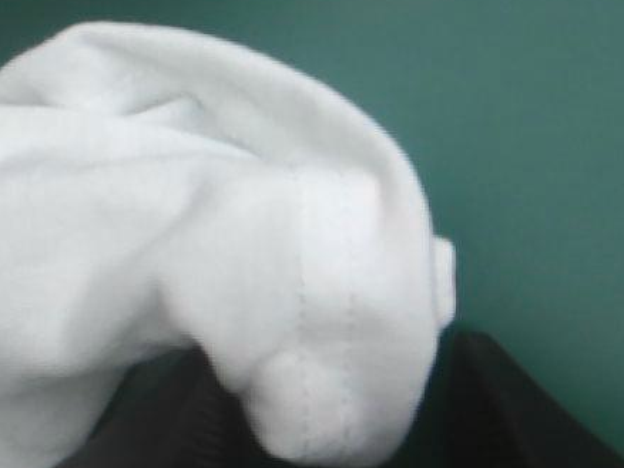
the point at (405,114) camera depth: 129 mm
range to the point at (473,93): 127 mm
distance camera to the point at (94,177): 108 mm
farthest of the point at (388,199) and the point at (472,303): the point at (472,303)
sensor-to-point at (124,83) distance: 118 mm
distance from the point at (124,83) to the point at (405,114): 50 mm
